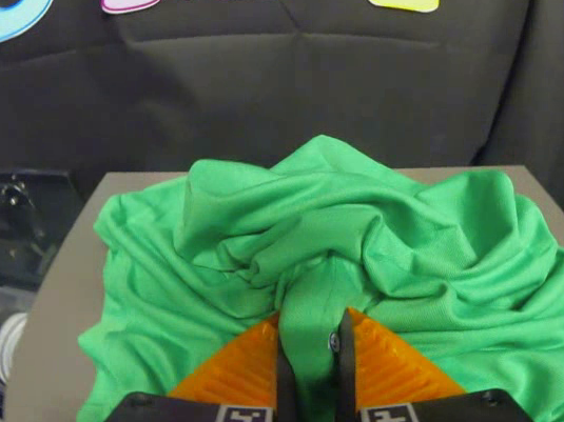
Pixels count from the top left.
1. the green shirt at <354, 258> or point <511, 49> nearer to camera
green shirt at <354, 258>
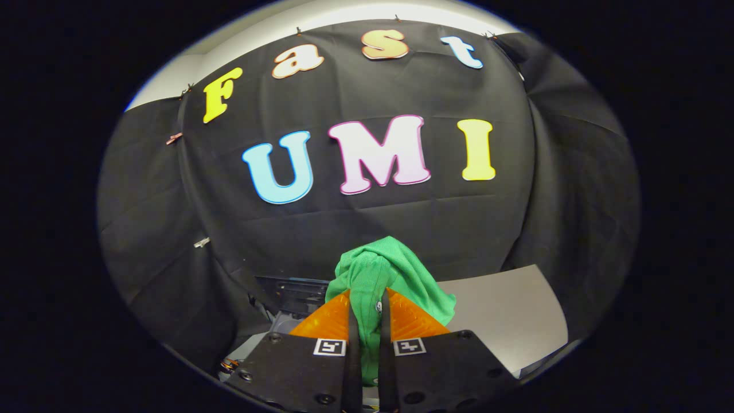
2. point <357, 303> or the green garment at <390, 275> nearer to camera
point <357, 303>
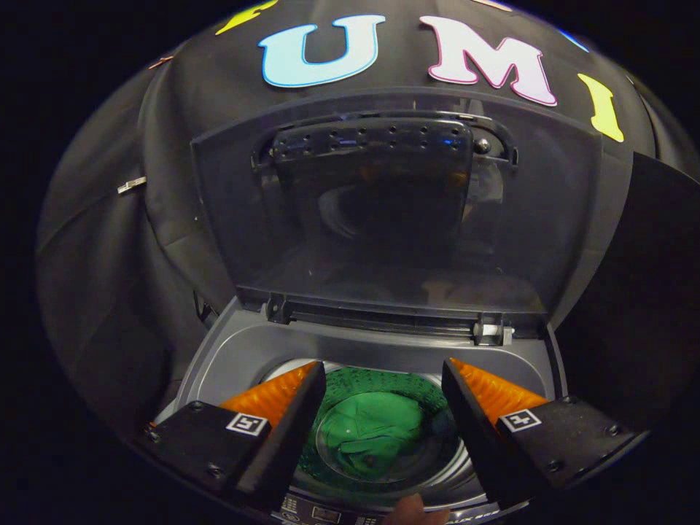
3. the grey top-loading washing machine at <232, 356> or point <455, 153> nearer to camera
point <455, 153>
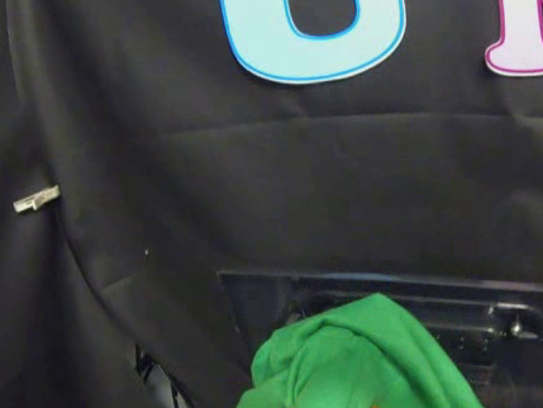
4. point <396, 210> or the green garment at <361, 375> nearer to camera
green garment at <361, 375>
